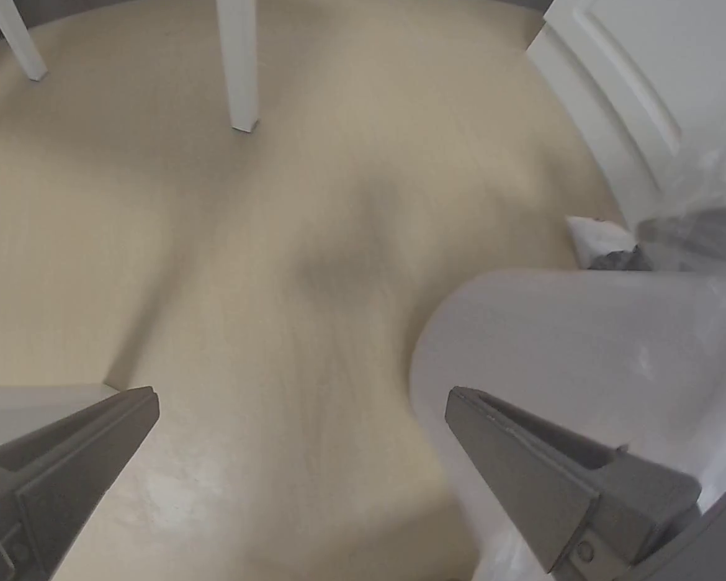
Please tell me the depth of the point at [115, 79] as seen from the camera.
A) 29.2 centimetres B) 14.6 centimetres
A)

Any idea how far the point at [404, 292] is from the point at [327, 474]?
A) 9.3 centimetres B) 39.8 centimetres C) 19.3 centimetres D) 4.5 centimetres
C)

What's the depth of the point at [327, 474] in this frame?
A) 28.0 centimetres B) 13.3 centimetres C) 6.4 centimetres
A)

